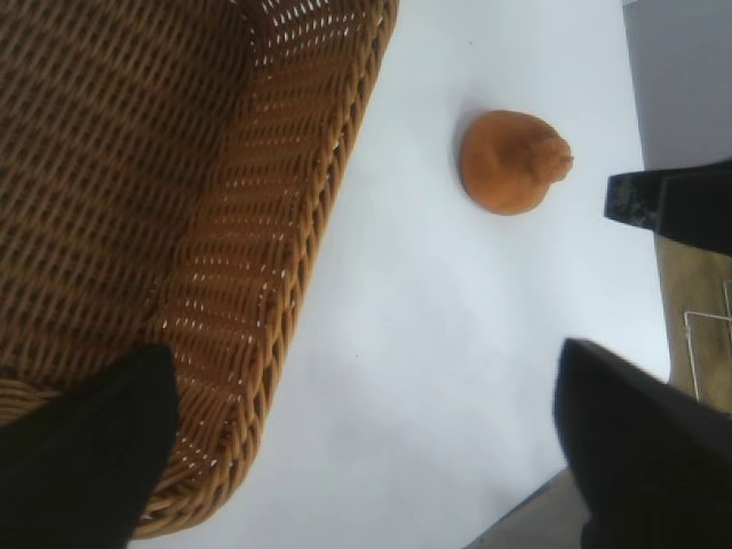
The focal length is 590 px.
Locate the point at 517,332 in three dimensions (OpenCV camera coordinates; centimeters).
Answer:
(12.6, 6.4, 51.7)

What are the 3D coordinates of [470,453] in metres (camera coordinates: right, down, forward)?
(0.078, 0.155, 0.474)

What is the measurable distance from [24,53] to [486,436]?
409 mm

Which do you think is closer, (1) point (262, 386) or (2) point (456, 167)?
(1) point (262, 386)

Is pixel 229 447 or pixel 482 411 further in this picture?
pixel 482 411

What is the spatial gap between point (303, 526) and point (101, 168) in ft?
0.799

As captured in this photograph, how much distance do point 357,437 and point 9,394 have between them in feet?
0.713

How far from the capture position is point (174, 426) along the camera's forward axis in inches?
4.81

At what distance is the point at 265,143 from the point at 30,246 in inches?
4.63

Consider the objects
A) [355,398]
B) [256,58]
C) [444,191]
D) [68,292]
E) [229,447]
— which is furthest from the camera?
[444,191]

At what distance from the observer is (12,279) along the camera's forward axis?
257mm

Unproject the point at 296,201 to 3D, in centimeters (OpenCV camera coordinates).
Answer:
(-3.4, -2.6, 26.6)

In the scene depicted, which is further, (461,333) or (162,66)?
(461,333)

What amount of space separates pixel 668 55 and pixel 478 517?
0.545 metres

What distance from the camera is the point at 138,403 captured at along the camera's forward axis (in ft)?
0.342

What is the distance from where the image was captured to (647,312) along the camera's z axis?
26.48 inches

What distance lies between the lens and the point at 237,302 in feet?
0.874

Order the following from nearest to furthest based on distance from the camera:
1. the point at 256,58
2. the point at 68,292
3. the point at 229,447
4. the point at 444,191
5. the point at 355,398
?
the point at 229,447
the point at 68,292
the point at 256,58
the point at 355,398
the point at 444,191

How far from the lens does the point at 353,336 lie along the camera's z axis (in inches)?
15.74

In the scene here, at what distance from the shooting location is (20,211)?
259 mm

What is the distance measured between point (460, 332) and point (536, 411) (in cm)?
12.8

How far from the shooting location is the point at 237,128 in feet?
1.049

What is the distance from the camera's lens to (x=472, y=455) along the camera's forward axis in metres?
0.476
